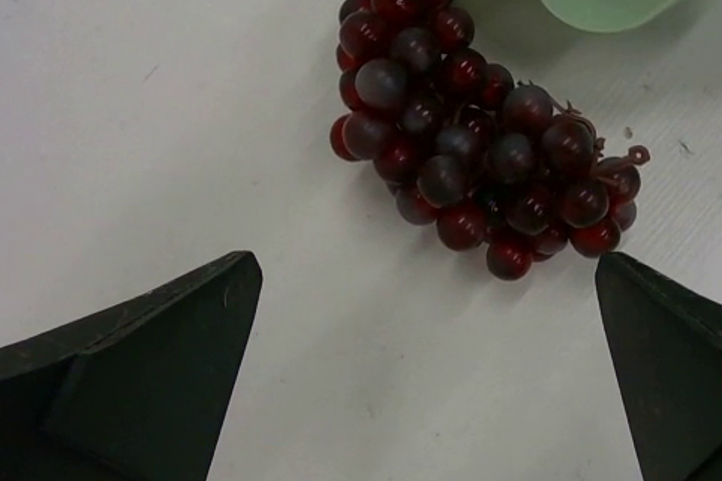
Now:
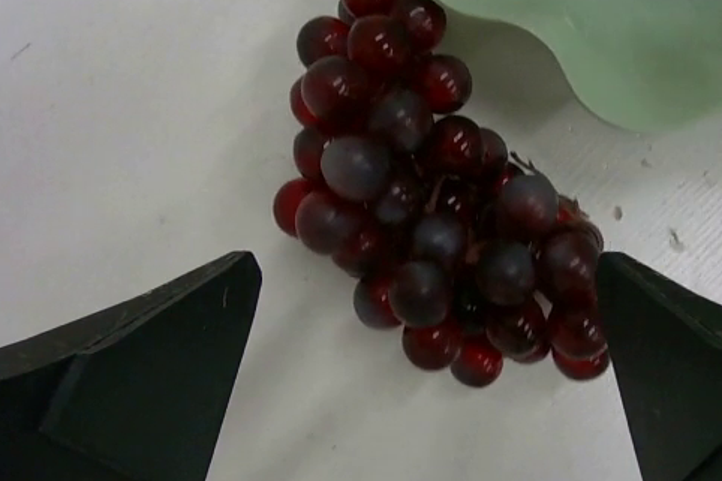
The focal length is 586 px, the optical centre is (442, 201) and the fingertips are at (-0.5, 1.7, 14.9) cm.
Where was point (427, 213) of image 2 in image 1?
[447, 126]
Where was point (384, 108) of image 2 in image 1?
[400, 41]
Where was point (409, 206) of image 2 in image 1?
[429, 117]
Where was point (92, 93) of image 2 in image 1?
[200, 95]
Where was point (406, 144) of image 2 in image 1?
[420, 66]
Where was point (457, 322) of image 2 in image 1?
[482, 213]
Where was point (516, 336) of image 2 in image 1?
[529, 216]
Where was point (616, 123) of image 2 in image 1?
[589, 30]
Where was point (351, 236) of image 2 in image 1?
[383, 141]
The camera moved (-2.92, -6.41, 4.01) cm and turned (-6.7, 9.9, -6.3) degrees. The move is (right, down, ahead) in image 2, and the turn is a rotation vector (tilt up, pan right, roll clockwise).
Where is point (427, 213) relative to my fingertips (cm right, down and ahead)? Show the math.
In image 1: (447, 126)
Lens distortion: small
Corrected for the turn = (447, 126) rotated by (6.7, -9.9, 6.3) degrees = (356, 49)
Parallax in y = 49 - 213 = -164 px
Pixels from centre = 49 - 201 = -152 px
Depth = (focal length · move down - pixels from centre · move ahead) / parallax = (586 · (-6.41) - (-152) · 4.01) / (-164) = (-3756.26 - (-609.52)) / (-164) = -3146.74 / (-164) = 19.2 cm
Right of the camera = (x - centre x) · depth / focal length = (427 - 442) · 19.2 / 586 = -0.5 cm
Down from the camera = (y - centre y) · depth / focal length = (213 - 201) · 19.2 / 586 = 0.4 cm
Offset = (right, down, depth) - fingertips = (-0.5, 0.4, 19.2) - (-0.5, 1.7, 14.9) = (0.0, -1.3, 4.3) cm
Between the fingers? no
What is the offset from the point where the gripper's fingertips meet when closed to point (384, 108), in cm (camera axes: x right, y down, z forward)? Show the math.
In image 1: (400, 41)
Lens distortion: small
Corrected for the turn = (400, 41) rotated by (6.7, -9.9, 6.3) degrees = (315, -50)
Parallax in y = -50 - 108 = -158 px
Pixels from centre = -50 - 201 = -251 px
Depth = (focal length · move down - pixels from centre · move ahead) / parallax = (586 · (-6.41) - (-251) · 4.01) / (-158) = (-3756.26 - (-1006.51)) / (-158) = -2749.75 / (-158) = 17.4 cm
Right of the camera = (x - centre x) · depth / focal length = (384 - 442) · 17.4 / 586 = -1.7 cm
Down from the camera = (y - centre y) · depth / focal length = (108 - 201) · 17.4 / 586 = -2.8 cm
Offset = (right, down, depth) - fingertips = (-1.7, -2.8, 17.4) - (-0.5, 1.7, 14.9) = (-1.2, -4.5, 2.5) cm
Between the fingers? no
